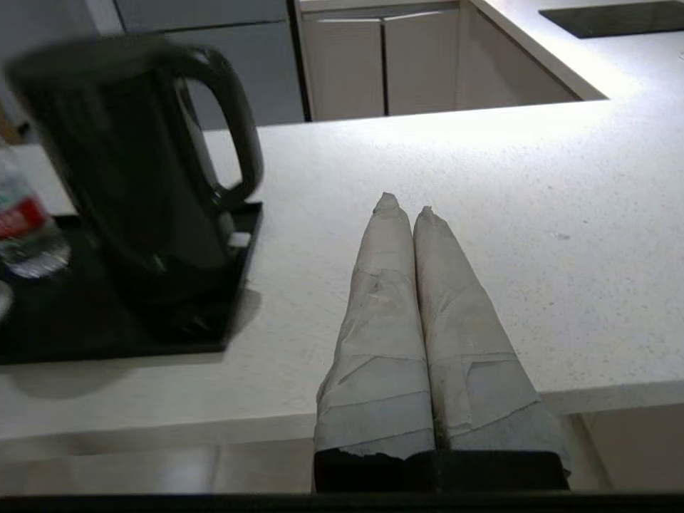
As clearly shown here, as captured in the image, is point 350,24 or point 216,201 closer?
point 216,201

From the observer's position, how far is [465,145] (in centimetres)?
68.8

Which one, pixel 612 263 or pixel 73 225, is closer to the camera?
pixel 612 263

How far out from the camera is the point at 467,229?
21.04 inches

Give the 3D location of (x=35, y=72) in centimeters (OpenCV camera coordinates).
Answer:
(-22.9, -13.8, 35.6)

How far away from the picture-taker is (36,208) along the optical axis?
0.523m

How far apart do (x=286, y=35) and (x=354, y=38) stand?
0.963 feet

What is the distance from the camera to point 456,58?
1806mm

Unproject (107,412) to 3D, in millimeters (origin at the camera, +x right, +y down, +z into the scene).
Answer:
(-195, 131, 393)

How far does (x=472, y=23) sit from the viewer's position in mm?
1631

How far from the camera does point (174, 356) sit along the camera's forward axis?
430mm

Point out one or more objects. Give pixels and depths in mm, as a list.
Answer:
- tray (235, 284): 481 mm
- kettle (128, 164): 395 mm

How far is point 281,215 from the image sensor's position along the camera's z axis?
584 millimetres

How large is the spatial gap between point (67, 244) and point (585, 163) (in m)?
0.687

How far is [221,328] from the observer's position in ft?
1.425

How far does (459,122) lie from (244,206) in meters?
0.387

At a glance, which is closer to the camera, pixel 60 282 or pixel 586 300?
pixel 586 300

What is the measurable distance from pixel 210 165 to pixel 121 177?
0.083 m
